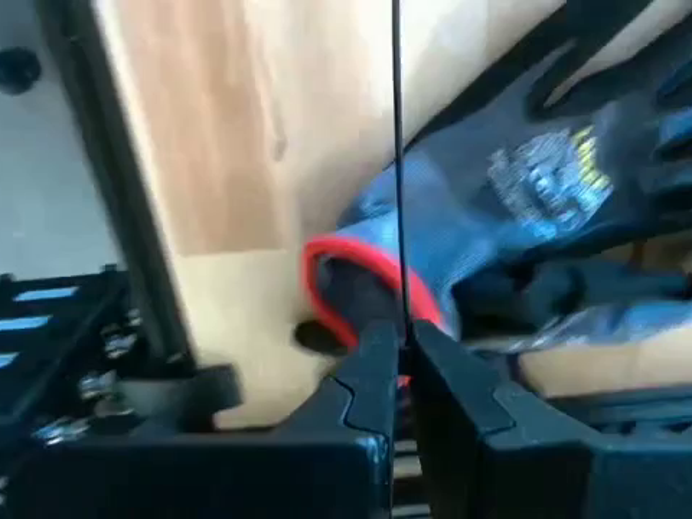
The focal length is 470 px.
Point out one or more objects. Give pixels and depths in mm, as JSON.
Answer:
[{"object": "grey glove", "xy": [577, 216], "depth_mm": 187}]

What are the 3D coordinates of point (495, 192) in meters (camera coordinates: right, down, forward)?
(0.061, -0.027, 0.189)

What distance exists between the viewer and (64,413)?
30.4 cm

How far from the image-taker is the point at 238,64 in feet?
0.584

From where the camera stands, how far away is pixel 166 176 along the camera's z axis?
0.198 metres

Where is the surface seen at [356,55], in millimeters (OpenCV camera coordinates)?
(4, -78, 178)

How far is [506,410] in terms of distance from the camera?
63 millimetres

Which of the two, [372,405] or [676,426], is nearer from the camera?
[372,405]

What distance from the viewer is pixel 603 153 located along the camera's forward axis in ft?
0.596

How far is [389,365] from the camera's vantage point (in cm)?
7.7

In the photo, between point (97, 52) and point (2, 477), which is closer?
point (97, 52)

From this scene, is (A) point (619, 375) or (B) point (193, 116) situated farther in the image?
(A) point (619, 375)

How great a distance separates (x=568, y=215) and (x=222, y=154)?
0.143 m

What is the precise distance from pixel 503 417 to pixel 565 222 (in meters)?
0.147

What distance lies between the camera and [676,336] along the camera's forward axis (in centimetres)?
24.5

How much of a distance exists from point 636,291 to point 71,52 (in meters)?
0.228

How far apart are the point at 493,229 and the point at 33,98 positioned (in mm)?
1029

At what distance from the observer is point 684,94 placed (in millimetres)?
170
